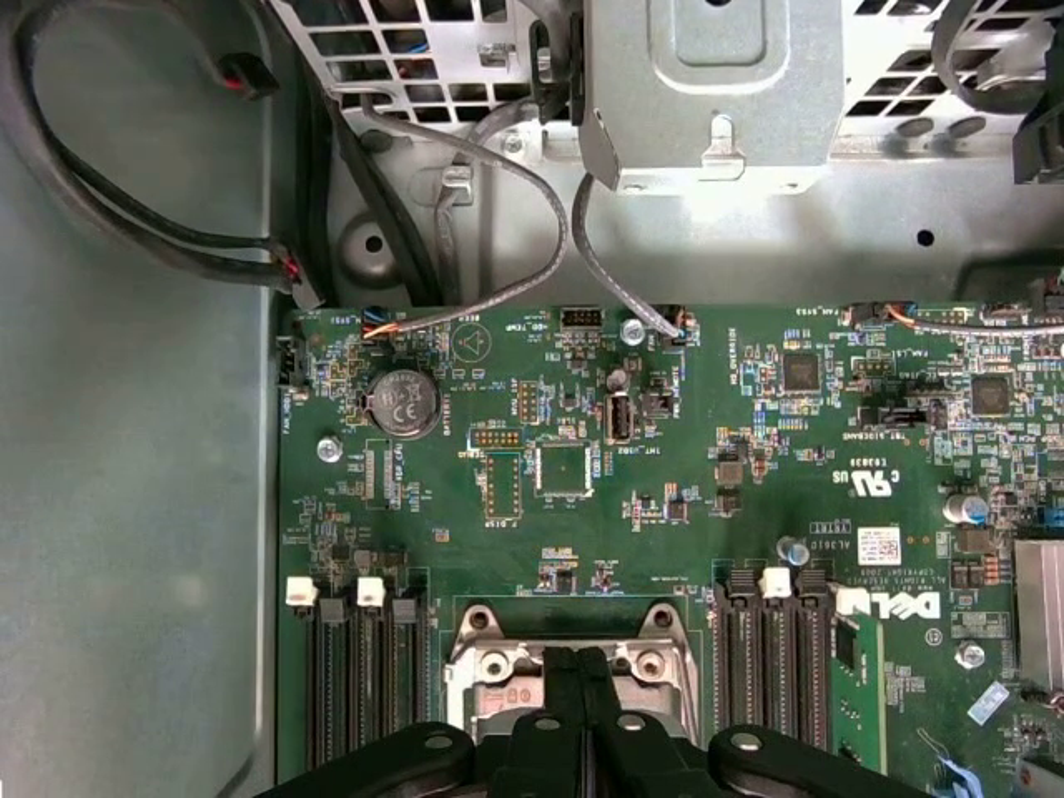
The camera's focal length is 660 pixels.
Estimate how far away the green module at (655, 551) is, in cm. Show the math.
Actual span ≈ 22.5 cm
Opposite edges: (280, 551), (1011, 551)
Apparent span = 1011 - 280 = 731 px
Depth = focal length · actual span / apparent span = 660 · 22.5 / 731 = 20.3 cm
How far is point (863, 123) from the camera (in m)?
0.215
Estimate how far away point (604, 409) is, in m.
0.203
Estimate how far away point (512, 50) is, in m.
0.176
